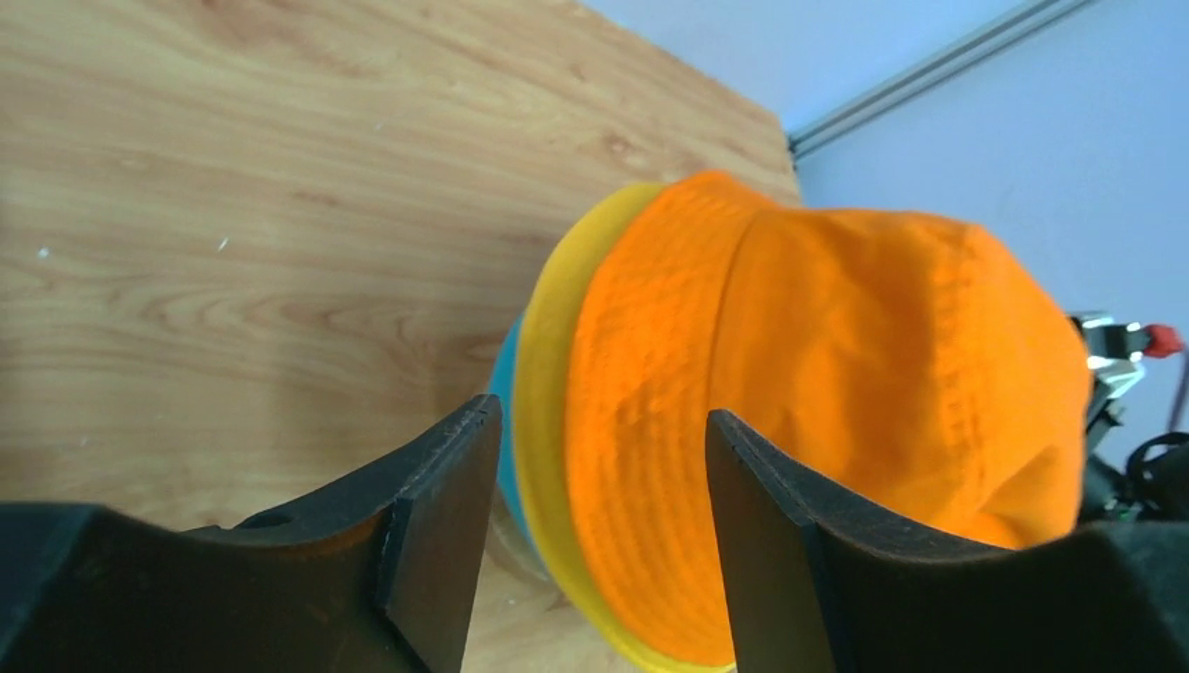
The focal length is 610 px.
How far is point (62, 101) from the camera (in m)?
0.259
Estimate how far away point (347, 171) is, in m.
0.346
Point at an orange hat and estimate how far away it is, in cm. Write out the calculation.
Pixel: (860, 325)
Edge pixels: (566, 476), (1043, 292)
Span in pixels = √((1043 − 566)² + (476 − 292)²) = 511 px
Real span ≈ 17.6 cm
Distance = focal length × real span / span in pixels = 610 × 17.6 / 511 = 21.0 cm
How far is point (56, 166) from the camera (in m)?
0.251
